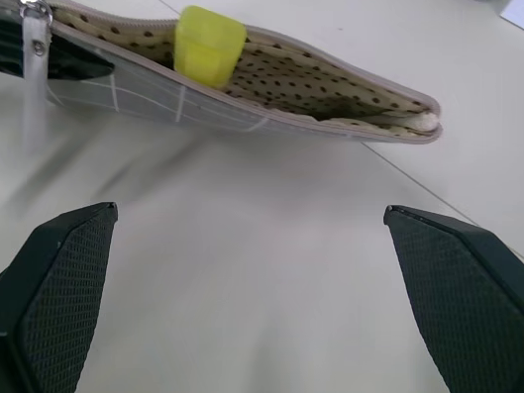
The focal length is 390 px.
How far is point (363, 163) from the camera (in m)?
0.282
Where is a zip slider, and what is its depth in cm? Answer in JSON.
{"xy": [35, 12], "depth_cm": 15.2}
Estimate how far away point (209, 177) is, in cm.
25.0
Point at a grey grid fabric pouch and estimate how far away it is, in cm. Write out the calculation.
Pixel: (288, 88)
Edge pixels: (232, 130), (248, 25)
Apparent span = √((248 - 232)² + (130 - 25)²) = 106 px
Physical span ≈ 5.3 cm
Depth = focal length · physical span / apparent span = 390 · 5.3 / 106 = 19.5 cm
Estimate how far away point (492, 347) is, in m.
0.063
